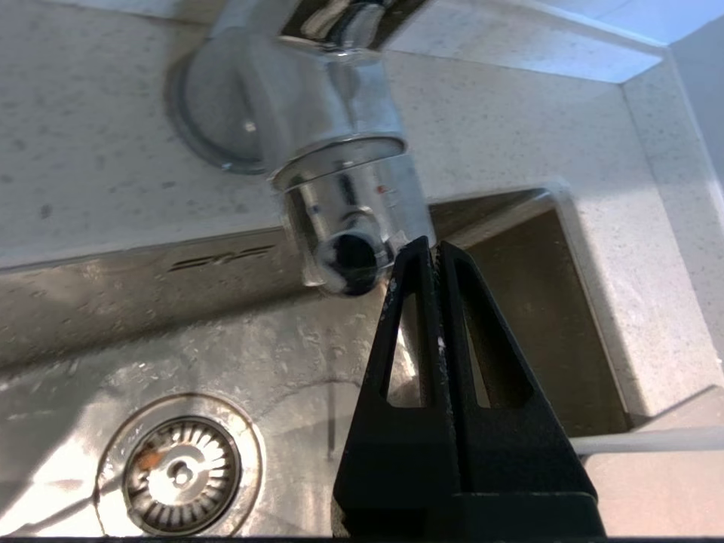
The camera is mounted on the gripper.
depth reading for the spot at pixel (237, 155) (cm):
19.9
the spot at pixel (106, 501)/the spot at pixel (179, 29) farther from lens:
spot at pixel (106, 501)
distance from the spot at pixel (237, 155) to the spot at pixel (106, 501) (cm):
27.2
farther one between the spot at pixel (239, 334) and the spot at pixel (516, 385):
spot at pixel (239, 334)
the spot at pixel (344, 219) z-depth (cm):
14.1
